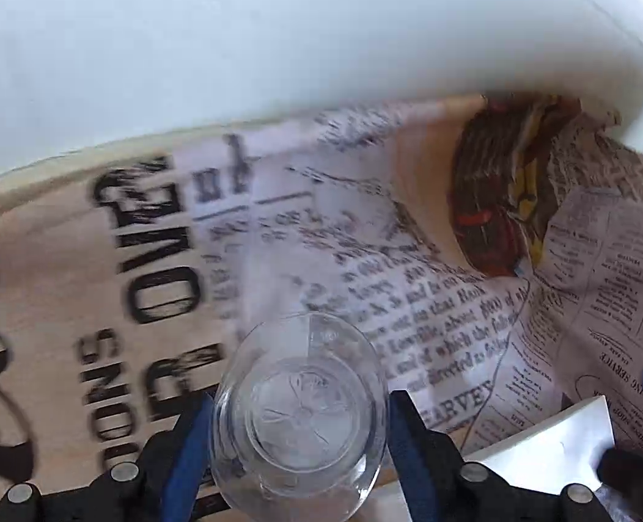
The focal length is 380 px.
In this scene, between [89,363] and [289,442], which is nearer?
[289,442]

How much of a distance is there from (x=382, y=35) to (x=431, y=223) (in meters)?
0.118

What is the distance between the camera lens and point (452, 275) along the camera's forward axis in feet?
0.656

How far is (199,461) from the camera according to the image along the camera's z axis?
8.9cm

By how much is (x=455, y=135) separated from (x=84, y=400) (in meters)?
0.250

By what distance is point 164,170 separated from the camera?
15.8 cm

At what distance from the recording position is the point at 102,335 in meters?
0.151

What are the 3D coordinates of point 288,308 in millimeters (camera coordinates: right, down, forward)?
(-15, 22, 175)

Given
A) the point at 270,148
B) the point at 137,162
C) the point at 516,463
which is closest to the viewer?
the point at 516,463

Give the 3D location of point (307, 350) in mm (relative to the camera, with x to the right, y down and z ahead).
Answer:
(-5, 31, 128)

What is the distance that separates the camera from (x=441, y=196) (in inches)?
9.31

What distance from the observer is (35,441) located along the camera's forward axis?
4.56 inches

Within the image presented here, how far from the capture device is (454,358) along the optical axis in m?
0.173

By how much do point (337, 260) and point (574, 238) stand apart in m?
0.166

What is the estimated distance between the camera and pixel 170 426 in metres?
0.136

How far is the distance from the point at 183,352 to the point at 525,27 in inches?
10.16

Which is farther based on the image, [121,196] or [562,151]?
[562,151]

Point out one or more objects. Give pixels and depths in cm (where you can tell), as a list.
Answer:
- clear plastic bottle [300, 424]
- white box [544, 442]: 14.1 cm
- newspaper-print cloth [55, 309]: 15.2 cm
